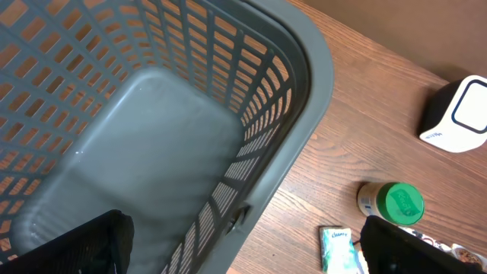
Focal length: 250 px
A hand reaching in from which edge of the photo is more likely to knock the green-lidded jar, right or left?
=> right
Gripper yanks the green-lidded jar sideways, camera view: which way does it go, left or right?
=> left
